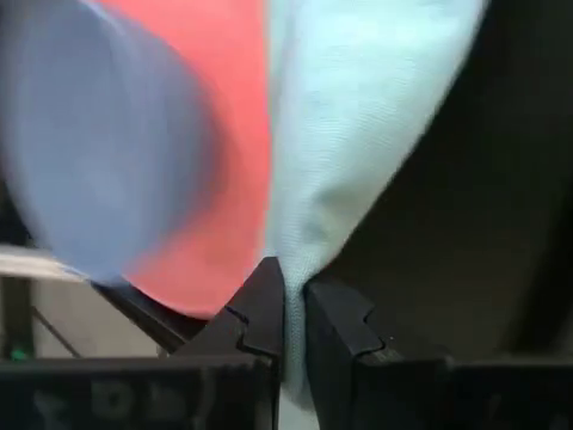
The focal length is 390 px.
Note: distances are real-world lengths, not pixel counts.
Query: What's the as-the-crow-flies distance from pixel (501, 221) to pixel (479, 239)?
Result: As the crow flies, pixel (501, 221) to pixel (479, 239) is 0.4 in.
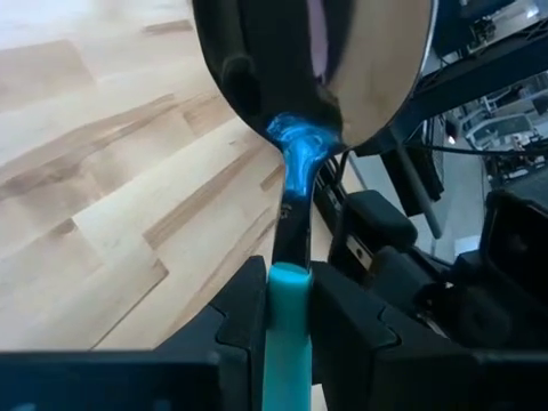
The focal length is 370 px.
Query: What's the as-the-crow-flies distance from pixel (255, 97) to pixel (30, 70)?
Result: As the crow flies, pixel (255, 97) to pixel (30, 70) is 9.9 in.
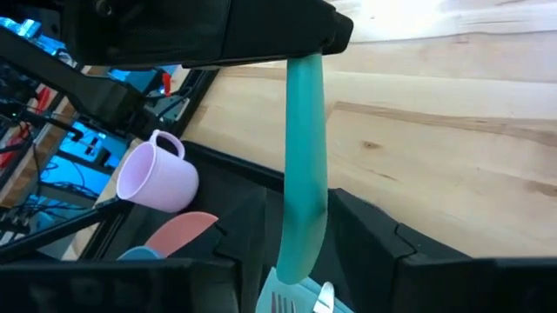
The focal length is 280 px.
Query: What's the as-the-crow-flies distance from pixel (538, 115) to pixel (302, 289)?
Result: As the crow flies, pixel (538, 115) to pixel (302, 289) is 10.0 in.
